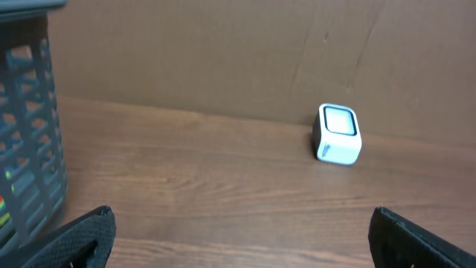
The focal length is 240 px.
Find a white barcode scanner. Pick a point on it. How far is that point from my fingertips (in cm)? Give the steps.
Where the fingertips would meet: pixel (236, 220), depth ≈ 9.5 cm
White barcode scanner: pixel (336, 132), depth ≈ 53.0 cm
Forward = object depth − fingertip depth = 53.0 − 9.5 = 43.5 cm
Right of the fingertips ≈ 21.5 cm
Down from the fingertips ≈ -3.9 cm
Total distance = √(forward² + right² + down²) = √(43.5² + 21.5² + (-3.9)²) = 48.7 cm
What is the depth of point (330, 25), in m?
0.547
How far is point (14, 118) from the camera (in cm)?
20.6
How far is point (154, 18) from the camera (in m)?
0.540
